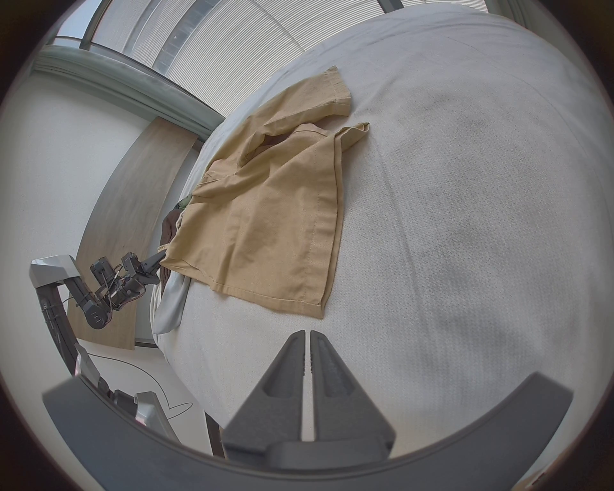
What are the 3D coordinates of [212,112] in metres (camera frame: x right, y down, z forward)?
(-0.668, -0.947, 0.877)

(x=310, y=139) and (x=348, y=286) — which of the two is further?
(x=310, y=139)

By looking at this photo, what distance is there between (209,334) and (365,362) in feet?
0.826

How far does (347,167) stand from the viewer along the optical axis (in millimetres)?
160

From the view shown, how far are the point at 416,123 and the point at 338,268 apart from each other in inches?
6.34

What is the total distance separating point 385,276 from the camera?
0.112m

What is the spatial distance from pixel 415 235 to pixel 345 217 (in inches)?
2.48

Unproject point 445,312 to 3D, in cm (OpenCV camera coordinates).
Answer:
(8.8, 4.2, 8.1)

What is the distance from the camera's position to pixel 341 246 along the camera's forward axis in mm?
142

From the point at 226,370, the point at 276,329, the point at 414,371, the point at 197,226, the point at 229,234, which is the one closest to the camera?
the point at 414,371

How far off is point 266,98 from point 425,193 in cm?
63.3

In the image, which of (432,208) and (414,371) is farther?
(432,208)

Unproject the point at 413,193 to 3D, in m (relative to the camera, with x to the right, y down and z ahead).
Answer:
(0.085, -0.041, 0.114)

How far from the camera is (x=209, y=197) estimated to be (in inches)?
11.85

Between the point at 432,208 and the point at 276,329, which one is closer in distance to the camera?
the point at 432,208

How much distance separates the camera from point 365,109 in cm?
16.3

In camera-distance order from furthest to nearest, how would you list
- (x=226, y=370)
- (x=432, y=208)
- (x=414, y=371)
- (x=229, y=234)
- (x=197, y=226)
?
(x=197, y=226)
(x=229, y=234)
(x=226, y=370)
(x=432, y=208)
(x=414, y=371)

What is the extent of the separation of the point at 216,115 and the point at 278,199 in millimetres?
1304

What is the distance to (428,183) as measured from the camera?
0.107m

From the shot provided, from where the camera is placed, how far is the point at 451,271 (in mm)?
85

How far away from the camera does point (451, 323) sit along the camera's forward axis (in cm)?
7.6

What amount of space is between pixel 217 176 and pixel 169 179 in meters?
0.948

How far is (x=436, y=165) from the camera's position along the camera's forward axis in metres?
0.104
